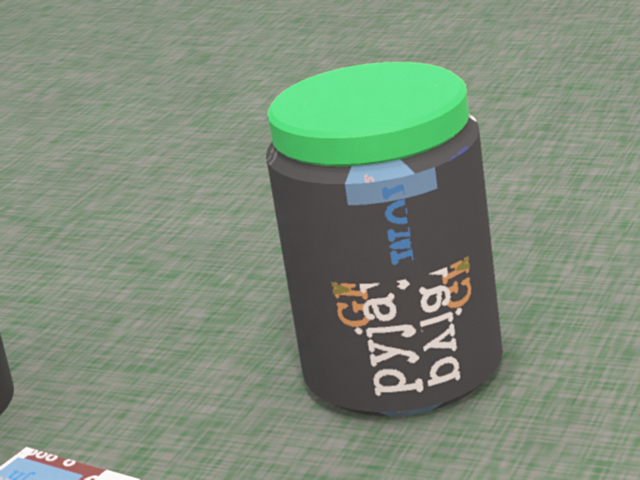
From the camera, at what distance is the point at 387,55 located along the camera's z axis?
1099mm

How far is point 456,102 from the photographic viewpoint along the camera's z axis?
2.058 feet

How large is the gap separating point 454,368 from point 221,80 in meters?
0.491

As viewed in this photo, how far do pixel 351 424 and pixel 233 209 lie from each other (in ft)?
0.831

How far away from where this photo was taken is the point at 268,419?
0.679 m

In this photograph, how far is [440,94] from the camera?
0.634 m

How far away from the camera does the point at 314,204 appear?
0.627m

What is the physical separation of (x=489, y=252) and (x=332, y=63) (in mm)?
462

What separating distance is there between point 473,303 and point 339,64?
470 millimetres

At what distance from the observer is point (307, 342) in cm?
66.9

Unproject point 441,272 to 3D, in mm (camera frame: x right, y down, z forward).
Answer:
(49, 13, 637)

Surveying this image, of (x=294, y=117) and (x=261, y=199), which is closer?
(x=294, y=117)

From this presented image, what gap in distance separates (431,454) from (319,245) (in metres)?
0.096

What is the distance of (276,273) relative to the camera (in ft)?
2.652

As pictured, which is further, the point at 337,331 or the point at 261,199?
the point at 261,199

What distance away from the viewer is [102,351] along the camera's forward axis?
75.7 centimetres

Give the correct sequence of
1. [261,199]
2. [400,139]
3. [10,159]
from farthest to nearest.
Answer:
[10,159], [261,199], [400,139]

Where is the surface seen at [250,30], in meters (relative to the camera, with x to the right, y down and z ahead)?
(-0.053, -0.160, 1.199)

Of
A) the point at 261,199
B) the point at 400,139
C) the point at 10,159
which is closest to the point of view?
the point at 400,139

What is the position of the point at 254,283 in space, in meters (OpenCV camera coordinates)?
(-0.033, 0.022, 0.801)

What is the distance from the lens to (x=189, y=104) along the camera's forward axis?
106.5cm

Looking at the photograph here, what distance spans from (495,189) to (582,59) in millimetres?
208

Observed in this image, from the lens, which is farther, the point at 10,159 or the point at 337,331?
the point at 10,159
